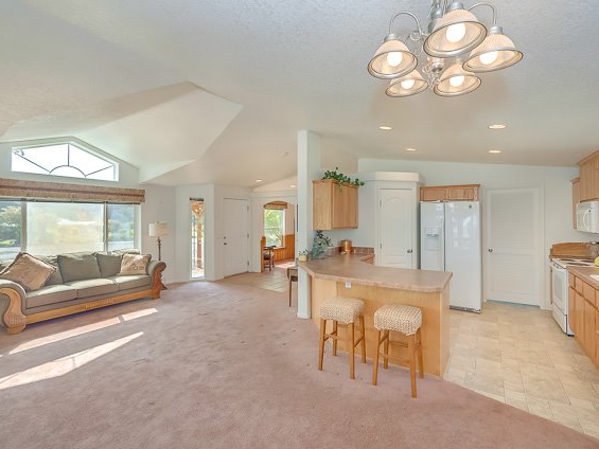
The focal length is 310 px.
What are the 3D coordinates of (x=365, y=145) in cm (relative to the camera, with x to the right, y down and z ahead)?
(100, -119, 461)

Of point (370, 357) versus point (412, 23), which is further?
point (370, 357)

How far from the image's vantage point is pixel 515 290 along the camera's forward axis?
5037 mm

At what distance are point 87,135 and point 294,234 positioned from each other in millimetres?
7323

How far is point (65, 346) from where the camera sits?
3652 mm

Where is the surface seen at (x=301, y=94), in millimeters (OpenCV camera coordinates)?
(23, -1205, 2851)

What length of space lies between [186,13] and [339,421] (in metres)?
2.82

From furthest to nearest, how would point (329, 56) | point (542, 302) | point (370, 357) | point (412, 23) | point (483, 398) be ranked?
point (542, 302) > point (370, 357) > point (483, 398) > point (329, 56) > point (412, 23)

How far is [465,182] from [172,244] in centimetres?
631

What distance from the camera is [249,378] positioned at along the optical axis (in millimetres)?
2829

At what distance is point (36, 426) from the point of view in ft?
7.39

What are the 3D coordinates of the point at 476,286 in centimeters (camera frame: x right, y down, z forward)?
(273, 95, 468)

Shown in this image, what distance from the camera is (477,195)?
4.69 meters

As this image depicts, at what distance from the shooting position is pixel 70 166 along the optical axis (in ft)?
18.7

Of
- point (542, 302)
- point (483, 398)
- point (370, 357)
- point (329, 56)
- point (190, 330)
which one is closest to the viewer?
point (329, 56)

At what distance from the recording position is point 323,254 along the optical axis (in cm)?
437

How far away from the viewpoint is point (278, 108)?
3.44m

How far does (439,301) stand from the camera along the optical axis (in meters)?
2.76

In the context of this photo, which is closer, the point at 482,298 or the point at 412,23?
the point at 412,23

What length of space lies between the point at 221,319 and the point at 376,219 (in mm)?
2845

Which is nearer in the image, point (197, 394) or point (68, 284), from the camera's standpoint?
point (197, 394)

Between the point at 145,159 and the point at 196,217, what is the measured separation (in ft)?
6.38

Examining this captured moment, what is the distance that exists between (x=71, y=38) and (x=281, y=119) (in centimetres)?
212
